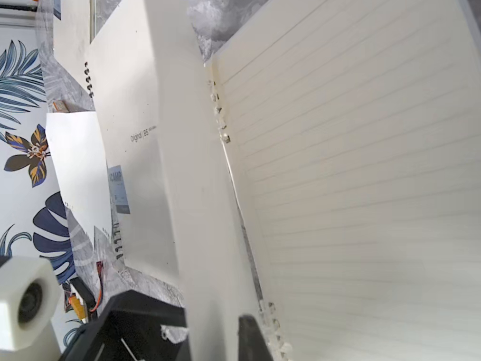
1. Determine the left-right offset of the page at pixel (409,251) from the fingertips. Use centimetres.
7.6 centimetres to the right
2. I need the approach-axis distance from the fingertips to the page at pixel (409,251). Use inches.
about 1.6 inches
